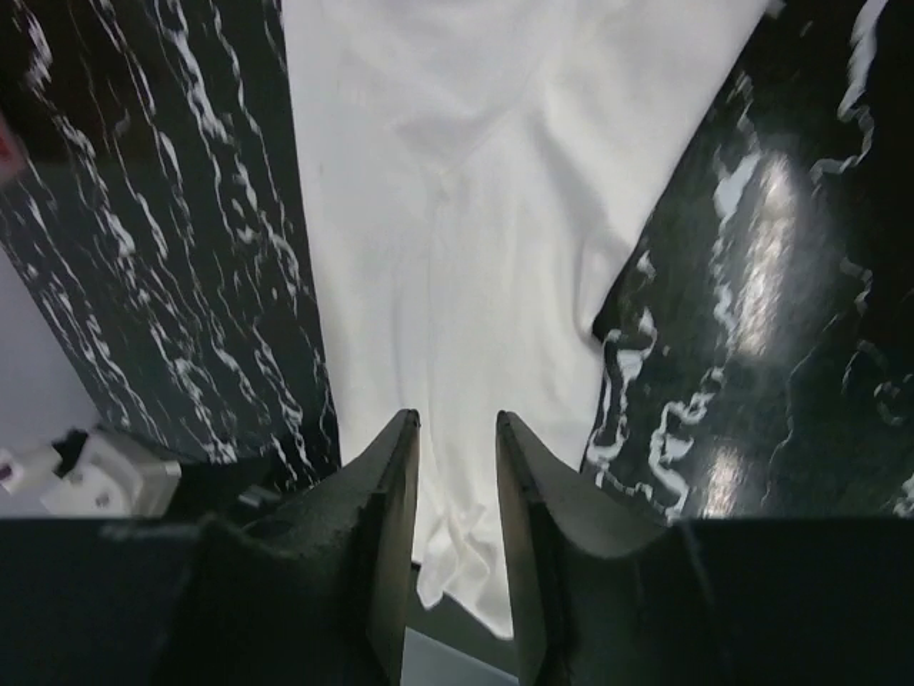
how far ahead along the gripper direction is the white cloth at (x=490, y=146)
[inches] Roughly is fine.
~7 inches.
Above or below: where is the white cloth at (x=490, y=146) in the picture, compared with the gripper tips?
Above.
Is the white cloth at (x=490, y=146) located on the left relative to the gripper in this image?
No.
